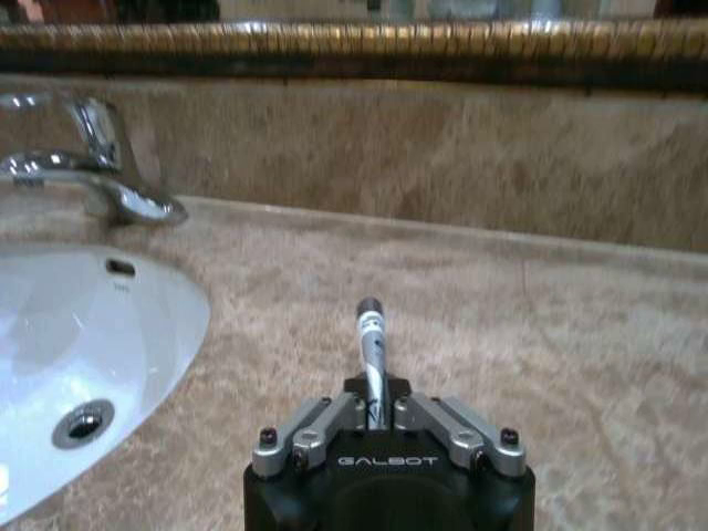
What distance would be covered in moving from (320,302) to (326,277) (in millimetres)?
39

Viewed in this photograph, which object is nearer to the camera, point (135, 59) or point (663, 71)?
point (663, 71)

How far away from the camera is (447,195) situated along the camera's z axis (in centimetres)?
44.5

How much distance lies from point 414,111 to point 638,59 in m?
0.223

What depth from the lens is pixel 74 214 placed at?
0.496 meters

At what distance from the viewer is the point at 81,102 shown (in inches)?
15.97

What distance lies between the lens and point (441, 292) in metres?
0.349

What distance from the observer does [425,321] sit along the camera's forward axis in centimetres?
31.3

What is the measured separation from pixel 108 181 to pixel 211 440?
335 mm

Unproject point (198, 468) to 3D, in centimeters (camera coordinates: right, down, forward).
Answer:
(-9.2, 8.5, 20.7)

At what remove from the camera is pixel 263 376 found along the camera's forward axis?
262 millimetres

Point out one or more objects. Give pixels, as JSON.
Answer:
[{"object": "thin white tube", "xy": [371, 352]}, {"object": "round drain", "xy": [83, 423]}]

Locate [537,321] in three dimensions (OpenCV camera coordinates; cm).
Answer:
(15.7, 3.2, 31.6)

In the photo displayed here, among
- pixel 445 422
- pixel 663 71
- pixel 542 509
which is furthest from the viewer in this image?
pixel 663 71

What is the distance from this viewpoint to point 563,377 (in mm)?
265

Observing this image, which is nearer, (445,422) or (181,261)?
(445,422)

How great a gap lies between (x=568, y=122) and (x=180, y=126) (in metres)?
0.491

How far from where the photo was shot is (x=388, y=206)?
18.38 inches
